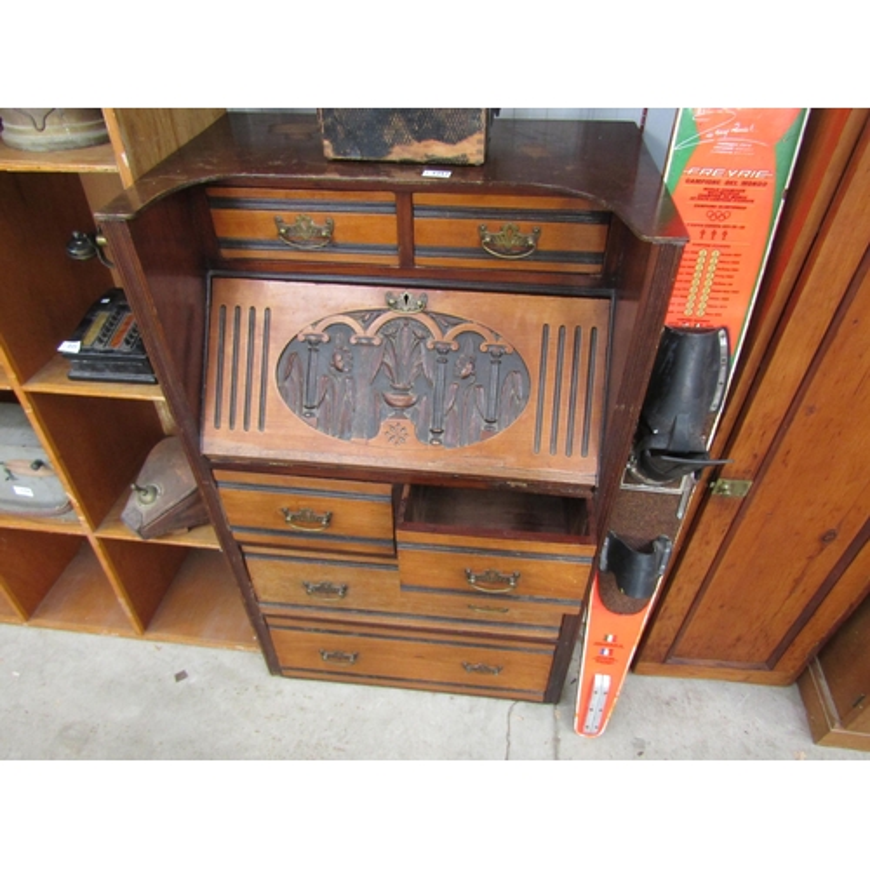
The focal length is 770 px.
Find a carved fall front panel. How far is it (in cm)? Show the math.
Pixel: (408, 380)
Endpoints: (209, 366), (602, 394)
Span in the image = √((602 - 209)² + (394 - 366)²) = 394 px
Physical span ≈ 70.2 cm
Distance = focal length · physical span / span in the image = 770 · 70.2 / 394 = 137.2 cm
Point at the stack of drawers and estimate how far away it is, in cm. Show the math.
Pixel: (408, 582)
Endpoints: (244, 550), (578, 613)
Span in the image = √((578 - 244)² + (613 - 550)²) = 340 px
Physical span ≈ 68.5 cm
Distance = focal length · physical span / span in the image = 770 · 68.5 / 340 = 155.1 cm
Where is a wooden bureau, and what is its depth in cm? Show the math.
Pixel: (408, 385)
Endpoints: (314, 119), (481, 693)
Span in the image = √((481 - 314)² + (693 - 119)²) = 598 px
Physical span ≈ 106.0 cm
Distance = focal length · physical span / span in the image = 770 · 106.0 / 598 = 136.5 cm
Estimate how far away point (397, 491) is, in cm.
143.5
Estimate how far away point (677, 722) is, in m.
1.800
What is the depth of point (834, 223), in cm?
118.7
